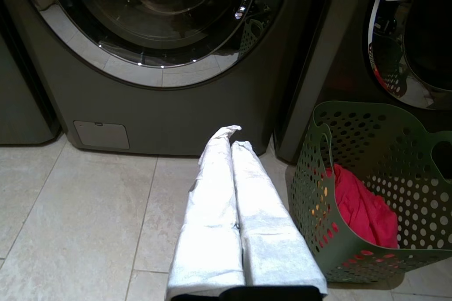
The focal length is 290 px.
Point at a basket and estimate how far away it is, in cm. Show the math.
Position in the image: (406, 189)
Opposite edges: (369, 103), (395, 273)
Size in the image = sqrt((395 - 369)^2 + (273 - 103)^2) = 172 px
True size ≈ 41.5 cm
Depth = focal length * true size / size in the image = 290 * 41.5 / 172 = 70.0 cm
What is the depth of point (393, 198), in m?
0.748
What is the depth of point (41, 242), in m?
0.791
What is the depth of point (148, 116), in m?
0.851
